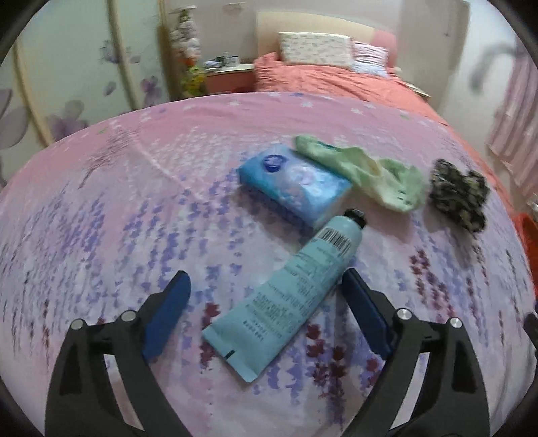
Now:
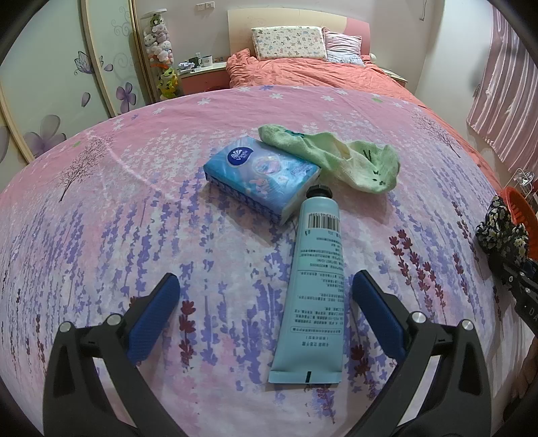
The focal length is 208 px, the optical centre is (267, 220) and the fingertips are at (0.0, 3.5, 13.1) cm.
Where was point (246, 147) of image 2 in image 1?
[282, 155]
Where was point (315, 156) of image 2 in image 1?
[348, 170]
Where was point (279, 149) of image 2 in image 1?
[313, 160]
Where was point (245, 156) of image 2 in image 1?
[280, 164]
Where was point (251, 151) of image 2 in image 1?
[286, 159]
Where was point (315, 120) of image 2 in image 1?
[344, 133]
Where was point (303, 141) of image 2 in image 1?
[337, 155]
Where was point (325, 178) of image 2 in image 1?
[355, 193]
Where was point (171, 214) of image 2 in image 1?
[199, 214]
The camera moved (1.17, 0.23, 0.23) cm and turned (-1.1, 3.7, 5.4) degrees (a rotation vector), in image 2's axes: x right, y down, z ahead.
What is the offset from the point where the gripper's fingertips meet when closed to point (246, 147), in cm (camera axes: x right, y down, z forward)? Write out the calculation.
Match in image 1: (282, 155)
Lens distortion: small
With the camera's turn undone = (282, 155) rotated by (1.1, -3.7, -5.4) degrees = (262, 150)
Shift in x = 262 - 246 = 16 px
Pixels from centre = 262 - 267 = -5 px
Depth = (focal length · move right - pixels from centre · move ahead) / shift = (208 · 1.17 - (-5) · 0.23) / 16 = (243.36 - (-1.15)) / 16 = 244.51 / 16 = 15.3 cm
Right of the camera ≈ -1.6 cm
Down from the camera ≈ -5.6 cm
Offset = (right, down, depth) - fingertips = (-1.6, -5.6, 15.3) - (0.0, 3.5, 13.1) = (-1.6, -9.1, 2.2) cm
Between the fingers? no
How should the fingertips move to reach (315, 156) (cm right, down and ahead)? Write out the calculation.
Match in image 1: (348, 170)
Lens distortion: too large to triangulate
Estimated depth ≈ 14.3 cm
Right of the camera ≈ 3.5 cm
Down from the camera ≈ -4.7 cm
Offset = (right, down, depth) - fingertips = (3.5, -4.7, 14.3) - (0.0, 3.5, 13.1) = (3.5, -8.2, 1.2) cm
Between the fingers? no
